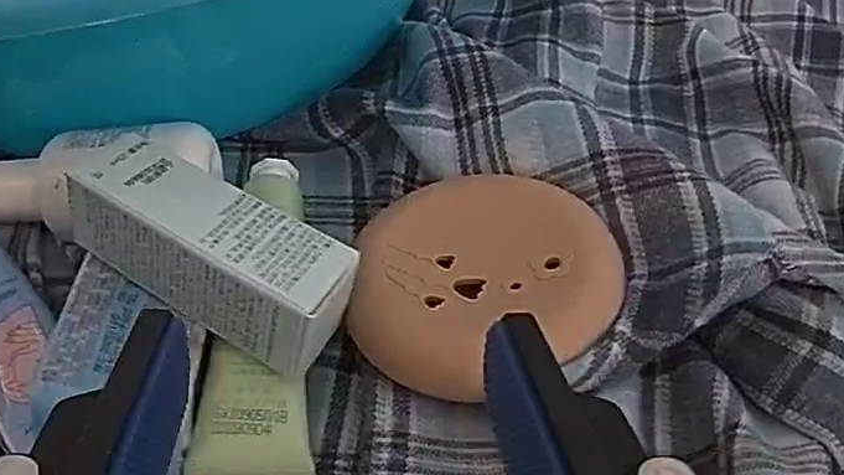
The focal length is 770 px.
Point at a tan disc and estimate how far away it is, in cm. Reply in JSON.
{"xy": [486, 285], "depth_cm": 20.2}
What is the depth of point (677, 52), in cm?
29.9
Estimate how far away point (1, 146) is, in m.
0.287
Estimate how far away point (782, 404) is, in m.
0.163
